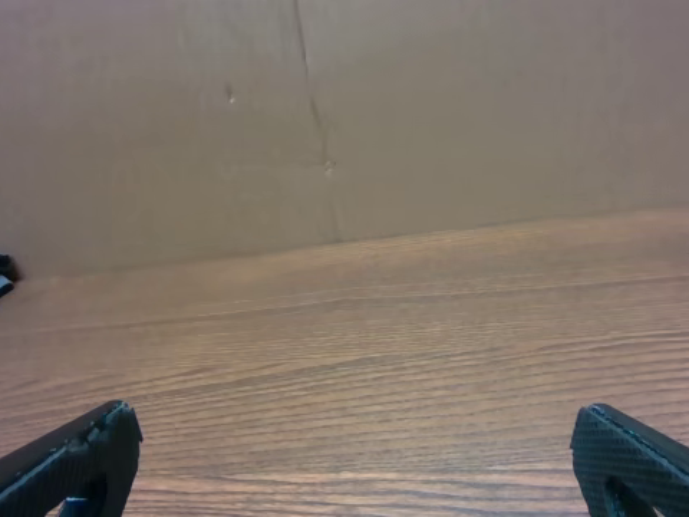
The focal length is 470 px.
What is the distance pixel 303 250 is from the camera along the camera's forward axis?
0.65m

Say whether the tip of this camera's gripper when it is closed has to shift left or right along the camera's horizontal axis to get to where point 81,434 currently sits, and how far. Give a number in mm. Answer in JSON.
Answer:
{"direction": "left", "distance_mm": 46}

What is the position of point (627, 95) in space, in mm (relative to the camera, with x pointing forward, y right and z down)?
(521, 325, -187)

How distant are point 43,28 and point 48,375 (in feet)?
1.34

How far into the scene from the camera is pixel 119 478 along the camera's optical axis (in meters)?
0.09

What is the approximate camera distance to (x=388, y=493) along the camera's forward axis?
28.9cm

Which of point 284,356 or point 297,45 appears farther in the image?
point 297,45

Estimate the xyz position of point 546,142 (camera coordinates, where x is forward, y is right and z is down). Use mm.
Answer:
(556, 245, -140)

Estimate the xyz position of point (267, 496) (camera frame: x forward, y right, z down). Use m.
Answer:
(0.304, -0.050, 0.155)

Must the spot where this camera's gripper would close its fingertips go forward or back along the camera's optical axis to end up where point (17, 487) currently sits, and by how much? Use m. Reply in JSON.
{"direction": "back", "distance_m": 0.031}

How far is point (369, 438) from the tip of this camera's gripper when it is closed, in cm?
25.5

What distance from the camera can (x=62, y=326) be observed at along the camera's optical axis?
576 mm

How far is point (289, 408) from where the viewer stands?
37.4cm

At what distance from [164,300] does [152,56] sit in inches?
11.73

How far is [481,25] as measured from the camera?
507mm

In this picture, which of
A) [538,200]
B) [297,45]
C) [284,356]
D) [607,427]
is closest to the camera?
[607,427]

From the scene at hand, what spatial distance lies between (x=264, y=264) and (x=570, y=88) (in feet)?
1.43

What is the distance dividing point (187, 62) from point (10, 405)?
0.41 metres

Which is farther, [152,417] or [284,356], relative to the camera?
[284,356]

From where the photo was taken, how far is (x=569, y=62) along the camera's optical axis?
0.51 m

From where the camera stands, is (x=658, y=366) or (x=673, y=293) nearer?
(x=658, y=366)

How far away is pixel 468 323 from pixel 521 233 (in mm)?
207

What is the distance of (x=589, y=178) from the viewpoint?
0.57 metres

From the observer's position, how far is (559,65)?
1.692ft

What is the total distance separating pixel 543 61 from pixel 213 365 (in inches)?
18.96

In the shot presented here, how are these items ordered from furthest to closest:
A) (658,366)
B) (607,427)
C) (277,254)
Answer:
(277,254) > (658,366) > (607,427)

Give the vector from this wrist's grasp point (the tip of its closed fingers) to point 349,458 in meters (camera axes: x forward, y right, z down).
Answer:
(0.224, 0.002, 0.103)
